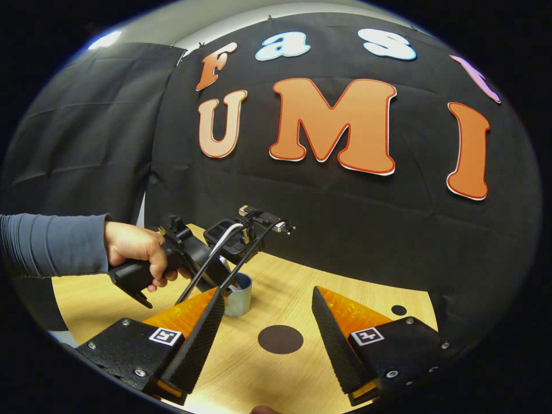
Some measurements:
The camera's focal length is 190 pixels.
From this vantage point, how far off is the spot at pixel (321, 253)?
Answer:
Roughly 56.0 cm.
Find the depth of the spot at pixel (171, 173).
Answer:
Roughly 76.0 cm.
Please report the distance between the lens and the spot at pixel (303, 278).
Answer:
Roughly 54.0 cm.
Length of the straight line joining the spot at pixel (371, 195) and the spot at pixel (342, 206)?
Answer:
Roughly 8.8 cm.
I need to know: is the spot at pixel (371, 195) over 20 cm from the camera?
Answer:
Yes.
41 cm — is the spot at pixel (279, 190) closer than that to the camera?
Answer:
No.
